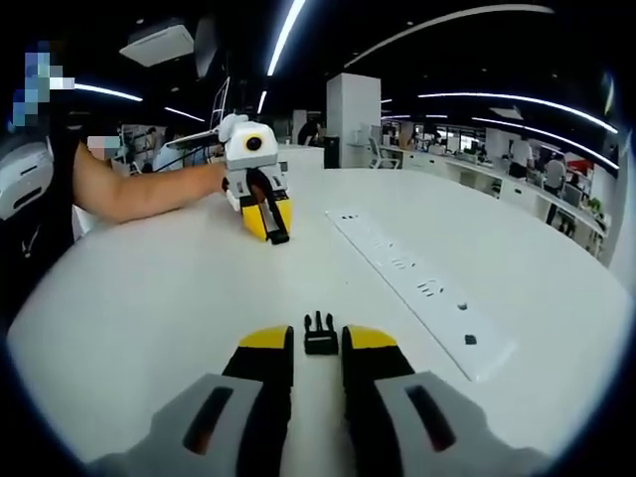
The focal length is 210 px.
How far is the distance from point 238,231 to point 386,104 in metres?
6.718

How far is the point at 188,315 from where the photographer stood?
133mm

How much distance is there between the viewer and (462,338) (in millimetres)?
108

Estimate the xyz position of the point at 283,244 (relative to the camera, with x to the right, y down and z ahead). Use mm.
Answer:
(-37, 9, 236)

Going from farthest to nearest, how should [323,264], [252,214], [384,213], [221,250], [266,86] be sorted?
1. [266,86]
2. [384,213]
3. [252,214]
4. [221,250]
5. [323,264]

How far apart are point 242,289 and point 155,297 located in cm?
8.9

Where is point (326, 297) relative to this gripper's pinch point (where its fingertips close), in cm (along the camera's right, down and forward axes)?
(-0.4, -0.8, 3.1)

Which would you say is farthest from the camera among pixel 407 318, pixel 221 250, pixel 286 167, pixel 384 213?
pixel 286 167

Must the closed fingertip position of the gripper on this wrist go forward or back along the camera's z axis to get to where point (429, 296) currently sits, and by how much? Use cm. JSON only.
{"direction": "forward", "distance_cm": 2.3}

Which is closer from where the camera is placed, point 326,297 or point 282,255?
point 326,297

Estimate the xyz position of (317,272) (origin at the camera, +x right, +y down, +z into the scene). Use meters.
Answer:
(0.001, 0.032, 0.187)

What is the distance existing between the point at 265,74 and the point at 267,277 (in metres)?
5.422

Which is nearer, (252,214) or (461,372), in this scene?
(461,372)

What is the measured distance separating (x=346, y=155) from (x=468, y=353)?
4851mm

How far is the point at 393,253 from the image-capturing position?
214 mm

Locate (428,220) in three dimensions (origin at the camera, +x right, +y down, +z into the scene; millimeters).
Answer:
(179, -27, 301)

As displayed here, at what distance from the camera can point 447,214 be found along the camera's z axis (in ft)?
1.071

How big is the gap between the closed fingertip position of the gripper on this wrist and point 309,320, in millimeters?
19

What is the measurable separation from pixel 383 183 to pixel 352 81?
4.785 metres

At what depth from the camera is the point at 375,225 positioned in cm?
28.1

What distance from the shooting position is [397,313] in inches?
5.47

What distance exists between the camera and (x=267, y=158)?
0.882ft

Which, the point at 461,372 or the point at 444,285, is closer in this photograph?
the point at 461,372

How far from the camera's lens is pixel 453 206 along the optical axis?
1.234 feet

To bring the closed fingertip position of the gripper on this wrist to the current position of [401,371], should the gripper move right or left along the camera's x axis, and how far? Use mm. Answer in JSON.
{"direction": "right", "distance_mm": 23}

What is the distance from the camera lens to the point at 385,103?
5.202m

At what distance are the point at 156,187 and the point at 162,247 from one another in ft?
0.574
